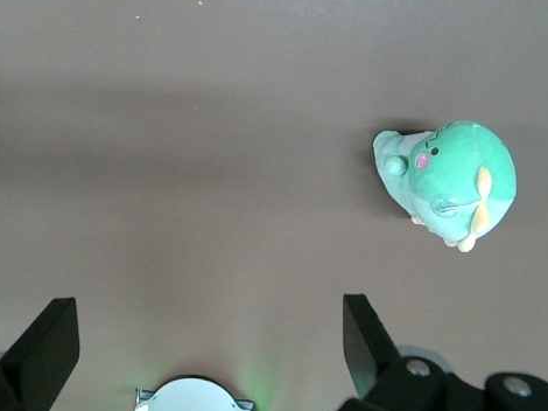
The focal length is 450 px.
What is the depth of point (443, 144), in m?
0.452
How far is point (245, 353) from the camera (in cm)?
69.6
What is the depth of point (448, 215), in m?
0.449
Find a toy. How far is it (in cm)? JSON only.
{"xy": [449, 175], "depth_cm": 44.2}
